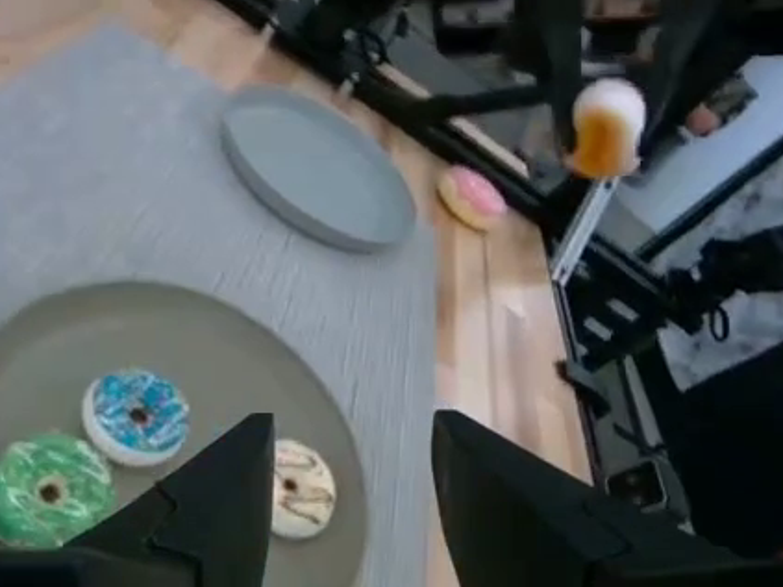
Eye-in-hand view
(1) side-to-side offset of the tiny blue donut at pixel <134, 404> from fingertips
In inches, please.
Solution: Left: 3.5 in
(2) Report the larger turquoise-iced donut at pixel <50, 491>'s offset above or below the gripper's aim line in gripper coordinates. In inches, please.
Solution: Down: 3.2 in
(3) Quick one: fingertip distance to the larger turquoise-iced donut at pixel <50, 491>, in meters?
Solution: 0.171 m
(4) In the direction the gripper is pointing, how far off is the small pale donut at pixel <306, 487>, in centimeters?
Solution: 16.0 cm
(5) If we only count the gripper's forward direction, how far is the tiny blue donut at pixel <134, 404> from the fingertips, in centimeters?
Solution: 15.4 cm
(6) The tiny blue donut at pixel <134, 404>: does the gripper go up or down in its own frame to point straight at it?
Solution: Down
